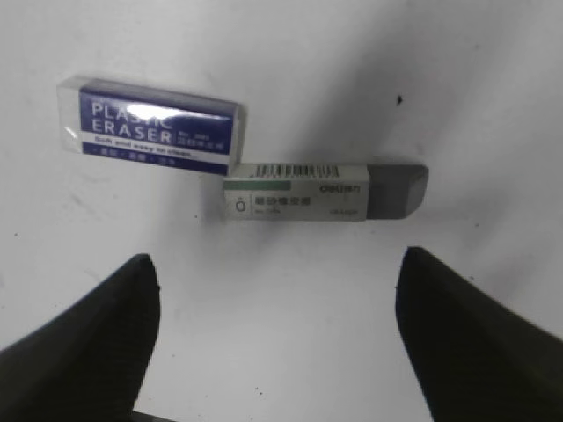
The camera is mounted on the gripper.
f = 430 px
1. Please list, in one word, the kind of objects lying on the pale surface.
Erasers
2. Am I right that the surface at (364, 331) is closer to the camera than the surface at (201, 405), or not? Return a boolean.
true
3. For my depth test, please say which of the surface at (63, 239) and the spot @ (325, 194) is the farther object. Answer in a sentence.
It's the surface at (63, 239).
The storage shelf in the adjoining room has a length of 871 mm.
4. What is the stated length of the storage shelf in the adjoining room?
871 mm
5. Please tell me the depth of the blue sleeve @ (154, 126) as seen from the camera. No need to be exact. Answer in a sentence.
That's 13 centimetres.
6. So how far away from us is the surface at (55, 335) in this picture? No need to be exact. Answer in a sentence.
It's roughly 8 centimetres from the lens.
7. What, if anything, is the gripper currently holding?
The gripper is not holding anything.
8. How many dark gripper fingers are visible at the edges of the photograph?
Two fingers
